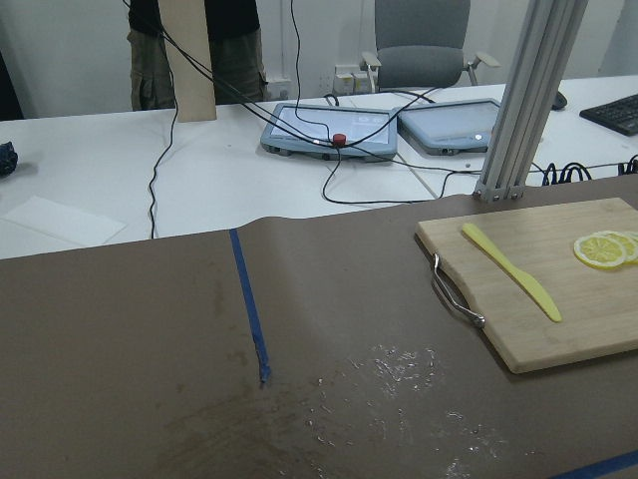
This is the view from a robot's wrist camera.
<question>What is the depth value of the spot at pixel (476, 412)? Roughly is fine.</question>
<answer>41 centimeters</answer>
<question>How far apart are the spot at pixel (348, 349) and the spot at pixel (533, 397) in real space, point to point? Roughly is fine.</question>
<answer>18 centimeters</answer>
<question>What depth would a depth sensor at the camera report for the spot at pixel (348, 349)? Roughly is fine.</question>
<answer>46 centimeters</answer>
